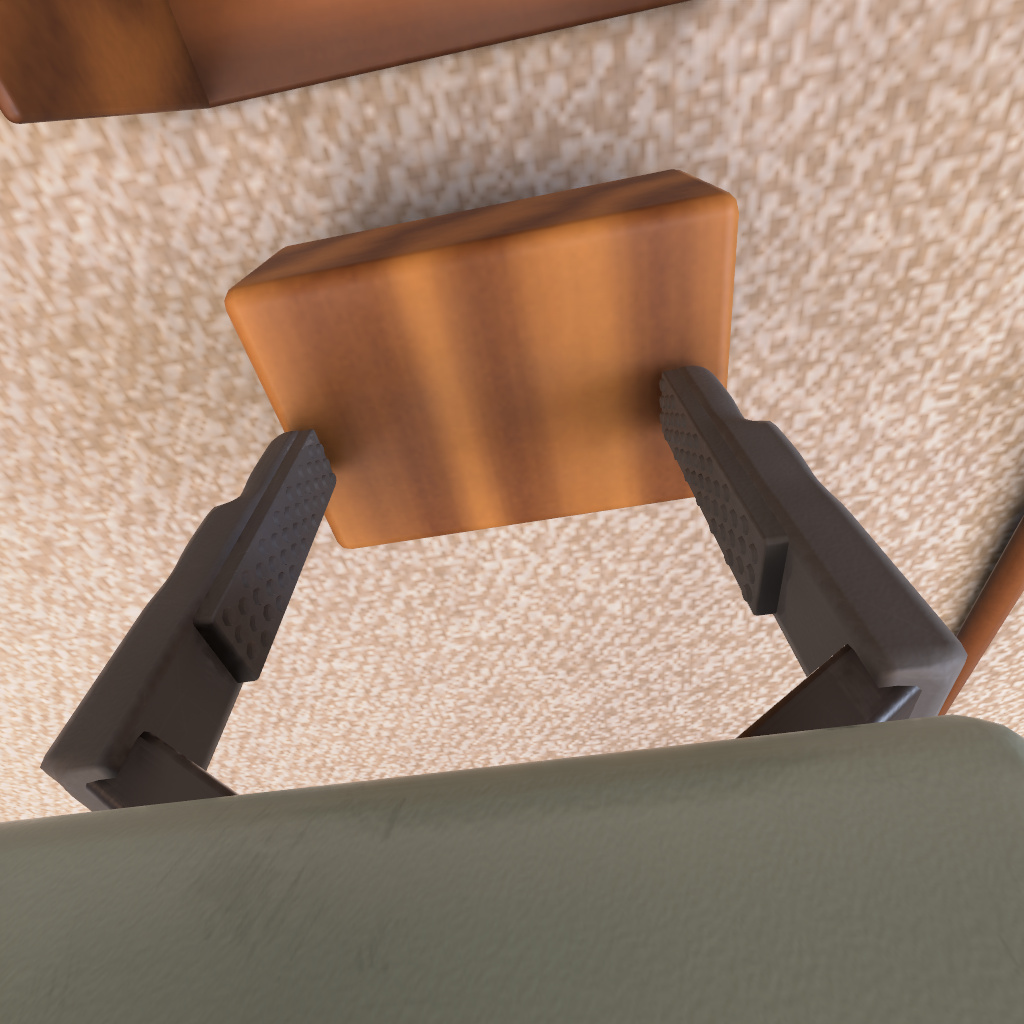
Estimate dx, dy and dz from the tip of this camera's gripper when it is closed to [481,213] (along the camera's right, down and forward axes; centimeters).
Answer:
(-0.2, -5.4, 0.4)

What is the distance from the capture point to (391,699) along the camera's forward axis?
1.066 ft

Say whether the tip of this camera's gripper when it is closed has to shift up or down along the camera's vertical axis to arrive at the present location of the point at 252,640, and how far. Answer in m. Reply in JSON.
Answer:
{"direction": "down", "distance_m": 0.041}

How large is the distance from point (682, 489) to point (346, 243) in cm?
10.6

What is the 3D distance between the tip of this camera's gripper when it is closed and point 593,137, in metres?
0.097

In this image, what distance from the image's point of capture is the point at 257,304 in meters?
0.118

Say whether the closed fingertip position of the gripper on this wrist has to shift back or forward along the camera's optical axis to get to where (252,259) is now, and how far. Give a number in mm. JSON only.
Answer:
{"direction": "forward", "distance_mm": 45}

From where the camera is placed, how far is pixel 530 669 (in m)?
0.311

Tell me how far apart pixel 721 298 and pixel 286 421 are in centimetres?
10.4

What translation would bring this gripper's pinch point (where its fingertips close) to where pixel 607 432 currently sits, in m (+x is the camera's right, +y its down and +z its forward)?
(0.029, 0.000, 0.006)

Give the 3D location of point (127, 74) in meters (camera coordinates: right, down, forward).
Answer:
(-0.082, -0.094, 0.119)

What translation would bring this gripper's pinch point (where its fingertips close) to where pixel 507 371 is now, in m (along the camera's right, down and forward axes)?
(0.004, -0.013, -0.005)

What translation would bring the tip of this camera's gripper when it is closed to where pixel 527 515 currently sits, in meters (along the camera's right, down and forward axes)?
(0.010, 0.021, 0.021)

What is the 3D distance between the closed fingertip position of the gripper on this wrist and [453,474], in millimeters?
19

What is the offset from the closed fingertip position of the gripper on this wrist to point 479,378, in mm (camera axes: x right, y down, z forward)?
(-2, -11, -4)

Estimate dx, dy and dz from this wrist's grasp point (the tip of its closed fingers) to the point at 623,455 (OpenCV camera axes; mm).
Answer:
(34, 5, 10)

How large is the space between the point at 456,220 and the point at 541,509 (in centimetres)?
7.6

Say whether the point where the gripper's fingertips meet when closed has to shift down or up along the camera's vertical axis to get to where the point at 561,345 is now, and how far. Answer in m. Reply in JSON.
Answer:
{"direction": "up", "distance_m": 0.018}

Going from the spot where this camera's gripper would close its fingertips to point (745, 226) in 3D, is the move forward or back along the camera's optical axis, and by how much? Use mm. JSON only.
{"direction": "forward", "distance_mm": 44}

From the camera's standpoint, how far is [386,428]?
13.7 cm
